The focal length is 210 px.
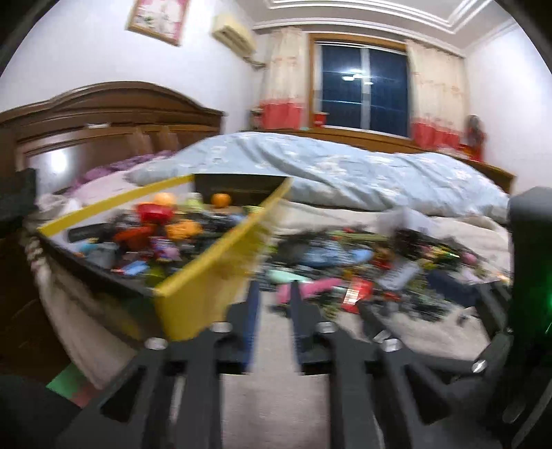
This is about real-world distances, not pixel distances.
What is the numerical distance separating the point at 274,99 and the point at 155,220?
264.0 cm

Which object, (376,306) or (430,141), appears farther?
(430,141)

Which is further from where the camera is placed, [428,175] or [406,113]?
[406,113]

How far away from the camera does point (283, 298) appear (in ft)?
0.743

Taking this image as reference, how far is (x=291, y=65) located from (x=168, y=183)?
2.586m

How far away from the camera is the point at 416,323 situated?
0.189 metres

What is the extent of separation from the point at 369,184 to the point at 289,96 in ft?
7.293

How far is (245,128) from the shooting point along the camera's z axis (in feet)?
8.343

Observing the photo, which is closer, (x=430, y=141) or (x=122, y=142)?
(x=122, y=142)

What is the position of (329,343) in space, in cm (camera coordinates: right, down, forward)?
(2.0, 4.2, 7.1)

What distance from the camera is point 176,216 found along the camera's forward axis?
0.251 m

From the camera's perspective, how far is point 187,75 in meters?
1.296

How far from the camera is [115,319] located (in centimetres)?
13.3

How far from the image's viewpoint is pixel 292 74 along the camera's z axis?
2.131 meters

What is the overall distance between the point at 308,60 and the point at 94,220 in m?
3.034

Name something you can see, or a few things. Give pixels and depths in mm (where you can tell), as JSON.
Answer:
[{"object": "yellow-walled box", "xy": [214, 262], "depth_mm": 159}, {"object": "orange", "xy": [220, 199], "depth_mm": 573}, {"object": "red packet", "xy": [355, 294], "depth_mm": 235}, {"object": "dark window", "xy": [362, 93]}, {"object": "brown headboard", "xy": [103, 103]}, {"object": "light blue quilt", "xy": [345, 165], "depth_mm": 711}]

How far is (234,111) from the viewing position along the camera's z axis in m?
2.166

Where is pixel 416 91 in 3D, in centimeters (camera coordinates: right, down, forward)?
(181.2, -181.9, 181.9)
